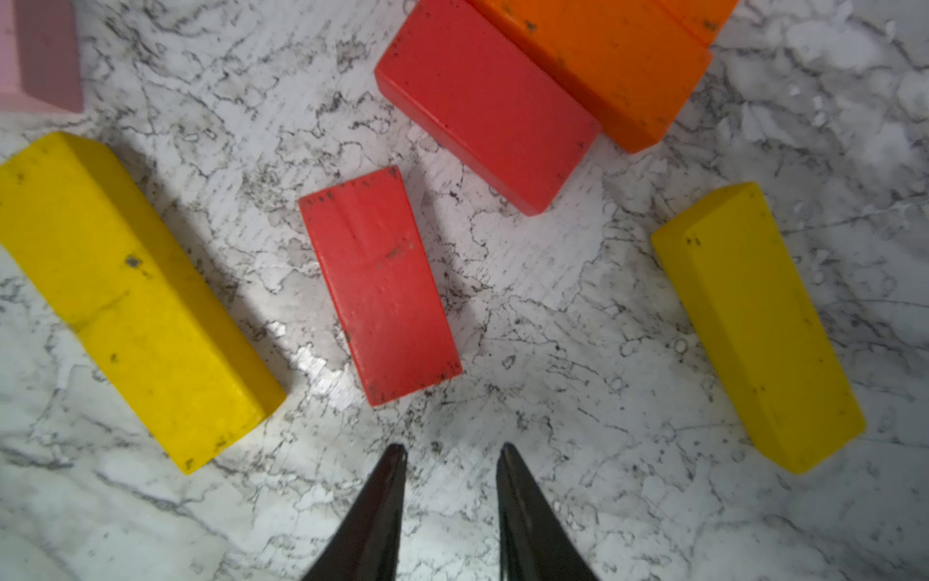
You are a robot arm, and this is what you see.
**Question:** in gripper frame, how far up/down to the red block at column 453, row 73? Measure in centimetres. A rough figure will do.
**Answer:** 10 up

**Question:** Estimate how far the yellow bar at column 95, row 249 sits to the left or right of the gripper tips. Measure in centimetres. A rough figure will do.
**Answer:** 10 left

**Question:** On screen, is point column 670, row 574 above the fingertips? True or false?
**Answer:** False

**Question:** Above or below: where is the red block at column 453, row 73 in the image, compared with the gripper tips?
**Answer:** Above

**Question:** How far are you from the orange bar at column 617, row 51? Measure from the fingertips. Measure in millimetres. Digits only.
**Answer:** 122

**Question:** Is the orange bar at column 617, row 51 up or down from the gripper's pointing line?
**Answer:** up

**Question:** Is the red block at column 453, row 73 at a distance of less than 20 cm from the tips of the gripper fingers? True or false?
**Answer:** True

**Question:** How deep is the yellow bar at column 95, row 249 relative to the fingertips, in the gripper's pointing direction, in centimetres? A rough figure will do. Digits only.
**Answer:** 2

